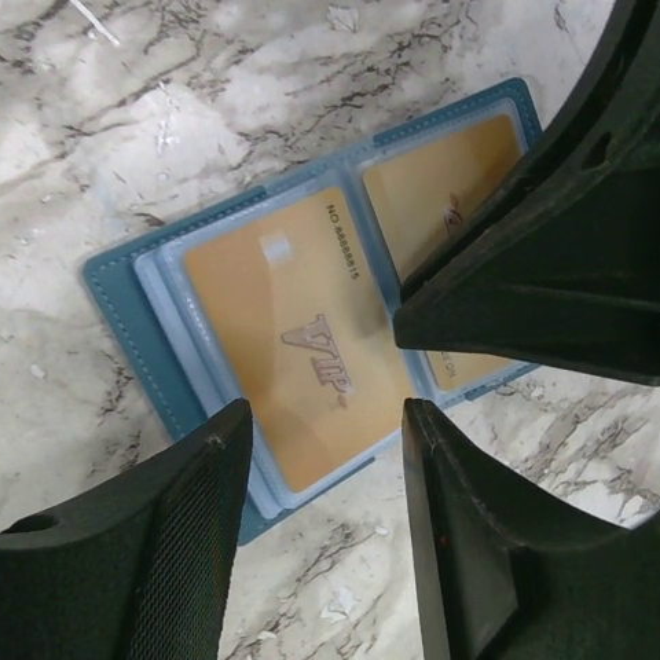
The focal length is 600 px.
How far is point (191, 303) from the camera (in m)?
0.169
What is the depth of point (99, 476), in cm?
17.5
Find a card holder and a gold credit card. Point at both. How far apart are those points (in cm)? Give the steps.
Card holder: at (246, 299), depth ≈ 17.7 cm
Gold credit card: at (283, 282), depth ≈ 18.2 cm
Difference across the image ≈ 1.2 cm
Depth difference = 18.2 - 17.7 = 0.5 cm
Straight-line distance = sqrt(difference across the image^2 + depth difference^2) = sqrt(1.2^2 + 0.5^2) = 1.3 cm
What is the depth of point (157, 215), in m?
0.173
